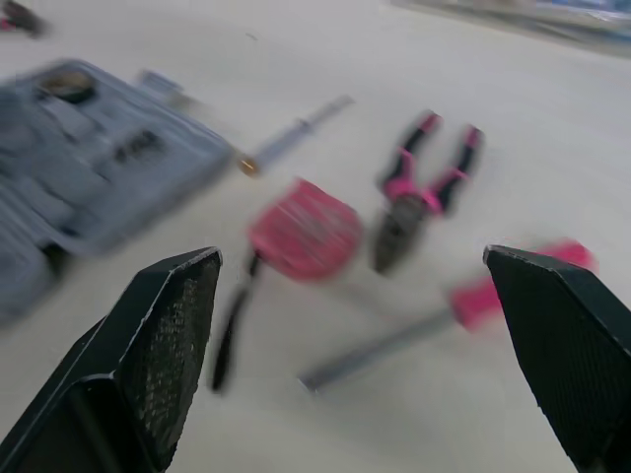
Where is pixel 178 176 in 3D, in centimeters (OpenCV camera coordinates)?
(-9.7, -4.1, 27.0)

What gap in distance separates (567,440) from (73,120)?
358 mm

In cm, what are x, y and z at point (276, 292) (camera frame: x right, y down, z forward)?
(-2.4, 3.3, 22.5)

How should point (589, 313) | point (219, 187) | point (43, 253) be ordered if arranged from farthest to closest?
point (219, 187)
point (43, 253)
point (589, 313)

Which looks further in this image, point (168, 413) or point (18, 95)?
point (18, 95)

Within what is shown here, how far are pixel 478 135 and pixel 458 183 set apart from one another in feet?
0.177

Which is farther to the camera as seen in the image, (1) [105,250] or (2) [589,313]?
(1) [105,250]

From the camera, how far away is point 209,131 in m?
0.295

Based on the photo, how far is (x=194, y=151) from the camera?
0.944ft

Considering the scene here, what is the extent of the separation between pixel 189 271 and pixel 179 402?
0.025 metres

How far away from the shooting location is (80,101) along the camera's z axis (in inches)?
12.48

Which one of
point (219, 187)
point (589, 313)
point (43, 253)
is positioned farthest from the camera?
point (219, 187)

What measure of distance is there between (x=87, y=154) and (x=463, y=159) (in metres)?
0.277

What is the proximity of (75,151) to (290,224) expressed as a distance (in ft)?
0.595

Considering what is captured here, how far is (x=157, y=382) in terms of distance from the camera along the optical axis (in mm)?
64

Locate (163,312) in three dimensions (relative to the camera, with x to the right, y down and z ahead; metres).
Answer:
(-0.027, 0.013, 0.067)

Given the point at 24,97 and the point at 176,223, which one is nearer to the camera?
the point at 176,223

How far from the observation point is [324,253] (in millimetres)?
227

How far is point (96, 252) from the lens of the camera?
22.1 centimetres

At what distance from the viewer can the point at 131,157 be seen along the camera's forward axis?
0.931ft

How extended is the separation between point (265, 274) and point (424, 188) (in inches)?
5.07

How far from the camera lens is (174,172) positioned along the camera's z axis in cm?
27.4

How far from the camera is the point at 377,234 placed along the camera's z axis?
250 millimetres
